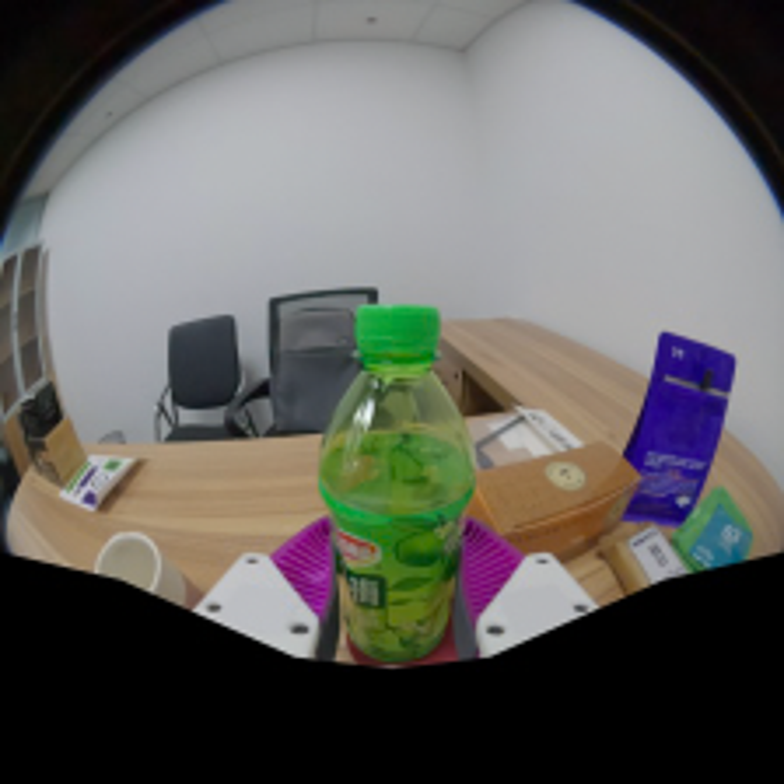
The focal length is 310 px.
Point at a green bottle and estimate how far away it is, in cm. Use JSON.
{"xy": [393, 491], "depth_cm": 8.3}
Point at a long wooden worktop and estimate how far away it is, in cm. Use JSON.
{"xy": [211, 502], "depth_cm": 28.6}
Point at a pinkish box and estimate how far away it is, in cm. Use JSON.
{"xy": [554, 491], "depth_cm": 18.6}
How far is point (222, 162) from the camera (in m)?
1.00
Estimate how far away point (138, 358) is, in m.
1.28
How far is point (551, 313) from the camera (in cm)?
101.9
